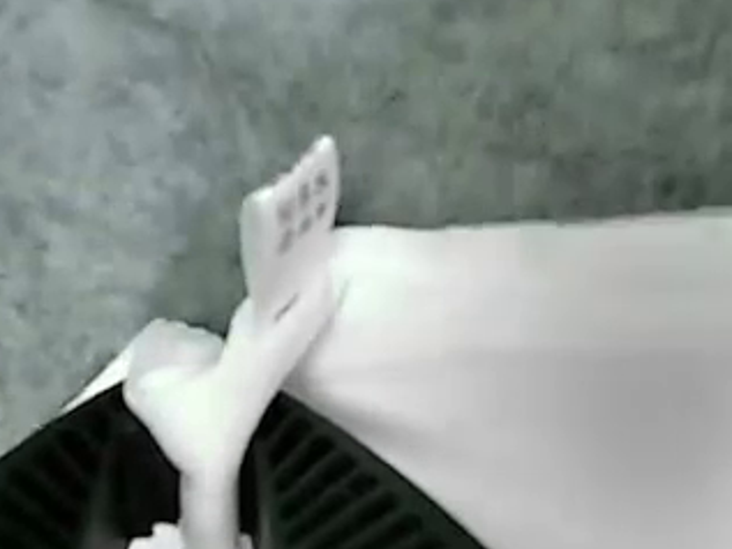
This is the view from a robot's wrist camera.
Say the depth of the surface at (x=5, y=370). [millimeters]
Roughly 125 millimeters.
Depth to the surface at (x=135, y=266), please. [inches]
Its depth is about 5 inches.
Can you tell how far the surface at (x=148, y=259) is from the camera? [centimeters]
Its depth is about 12 centimeters.
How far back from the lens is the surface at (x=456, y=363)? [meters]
Somewhere near 0.13 meters.
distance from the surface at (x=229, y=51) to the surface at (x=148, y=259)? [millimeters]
I'd say 26 millimeters.
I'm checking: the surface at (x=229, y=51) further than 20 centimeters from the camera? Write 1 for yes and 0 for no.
0
